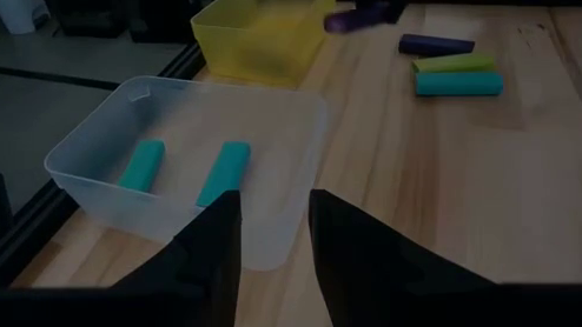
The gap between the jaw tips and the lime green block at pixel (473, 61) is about 0.367m.
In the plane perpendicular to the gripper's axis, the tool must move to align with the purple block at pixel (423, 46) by 0.193m right and 0.009m up.
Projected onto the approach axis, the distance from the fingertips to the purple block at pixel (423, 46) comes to 0.342m.
